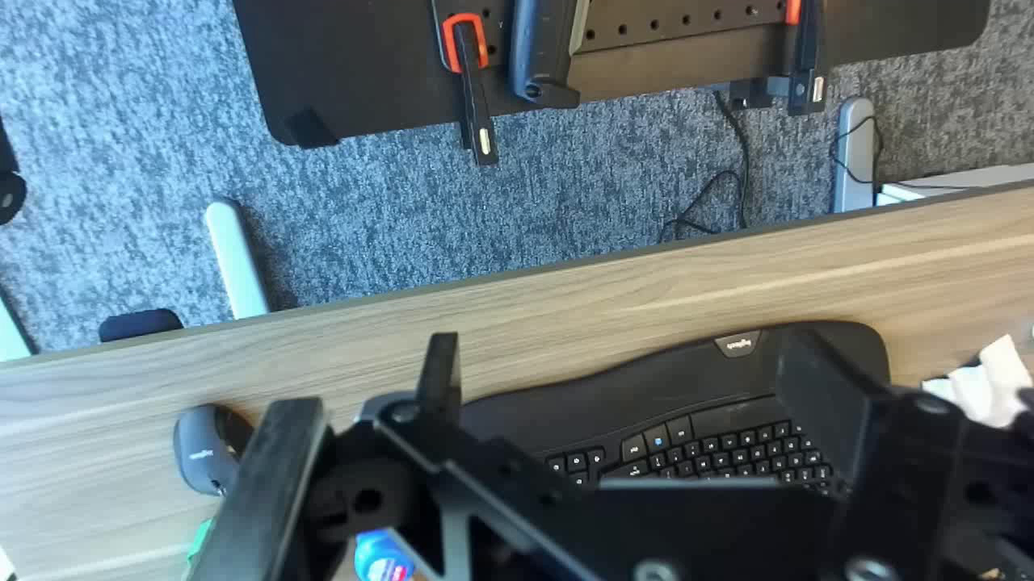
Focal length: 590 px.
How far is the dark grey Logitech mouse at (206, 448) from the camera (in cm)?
52.9
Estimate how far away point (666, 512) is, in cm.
8.9
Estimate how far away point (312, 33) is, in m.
0.439
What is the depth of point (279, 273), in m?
1.251
